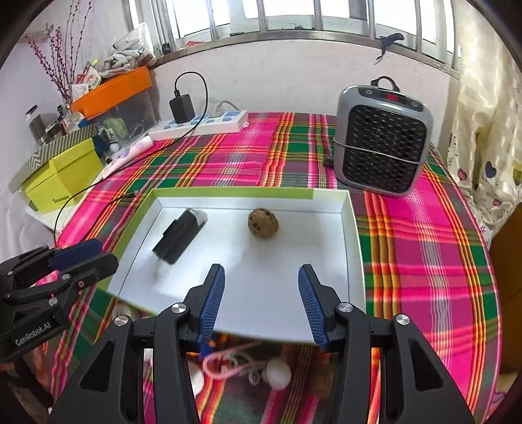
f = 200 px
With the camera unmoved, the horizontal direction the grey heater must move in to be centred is left.
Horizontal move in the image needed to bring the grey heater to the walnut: left.
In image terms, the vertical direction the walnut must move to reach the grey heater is up.
